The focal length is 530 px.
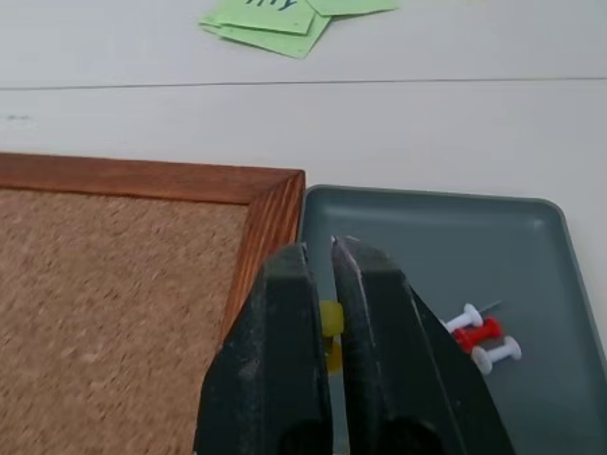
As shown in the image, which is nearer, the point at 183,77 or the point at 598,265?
the point at 598,265

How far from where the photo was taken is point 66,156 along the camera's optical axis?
8.64 inches

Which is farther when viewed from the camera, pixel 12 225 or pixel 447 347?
pixel 12 225

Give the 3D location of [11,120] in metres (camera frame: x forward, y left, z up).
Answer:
(0.257, 0.147, 0.054)

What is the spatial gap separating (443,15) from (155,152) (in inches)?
7.76

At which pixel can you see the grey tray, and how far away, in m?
(544, 271), 0.197 m

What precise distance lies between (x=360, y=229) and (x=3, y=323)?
5.02 inches

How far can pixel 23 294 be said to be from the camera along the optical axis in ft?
0.564

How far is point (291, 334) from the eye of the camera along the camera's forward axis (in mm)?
69

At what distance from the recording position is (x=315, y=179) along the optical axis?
8.94 inches

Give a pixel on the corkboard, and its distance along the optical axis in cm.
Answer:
(34, 326), 16.4 cm

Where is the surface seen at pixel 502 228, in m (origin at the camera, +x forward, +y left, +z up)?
(0.211, -0.077, 0.000)

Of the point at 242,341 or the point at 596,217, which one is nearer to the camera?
the point at 242,341

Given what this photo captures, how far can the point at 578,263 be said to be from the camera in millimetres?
200

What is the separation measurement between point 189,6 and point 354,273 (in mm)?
303

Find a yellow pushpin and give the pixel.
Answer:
[329, 326]

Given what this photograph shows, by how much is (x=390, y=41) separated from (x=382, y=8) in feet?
0.111

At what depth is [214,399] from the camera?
0.065 metres

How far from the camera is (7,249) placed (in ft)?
0.603

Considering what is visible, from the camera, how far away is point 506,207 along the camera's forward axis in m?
0.213
